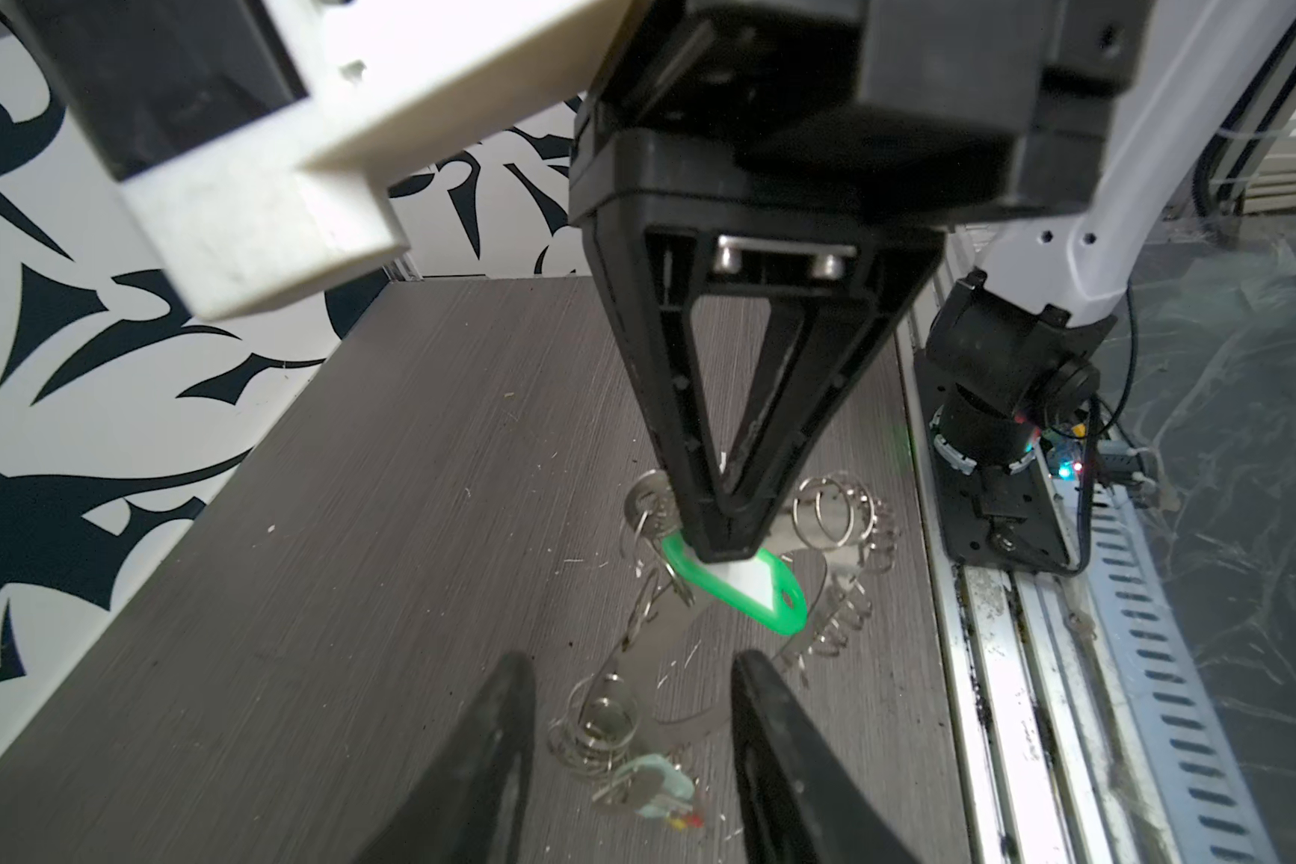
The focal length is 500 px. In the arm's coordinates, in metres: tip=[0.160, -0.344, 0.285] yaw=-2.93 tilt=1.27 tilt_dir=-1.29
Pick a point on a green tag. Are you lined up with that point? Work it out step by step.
Green tag: at (756, 585)
Going straight down, the gripper lands at: (733, 859)
Error right in the image ≈ 0.028 m
Error up in the image ≈ 0.028 m
Image right, in the arm's axes = (cos(yaw), sin(yaw)) = (cos(-2.93), sin(-2.93)) = (-0.978, -0.210)
Image up, in the arm's axes = (-sin(yaw), cos(yaw)) = (0.210, -0.978)
Move = error right × image right + error up × image up = 0.028 × (-0.978, -0.210) + 0.028 × (0.210, -0.978) = (-0.022, -0.033) m
Goal = tip + move = (0.160, -0.344) + (-0.022, -0.033) = (0.138, -0.377) m
Distance to move = √((-0.022)² + (-0.033)²) = 0.040 m
Lined up (within 0.02 m)? 0.040 ≥ 0.02, so no
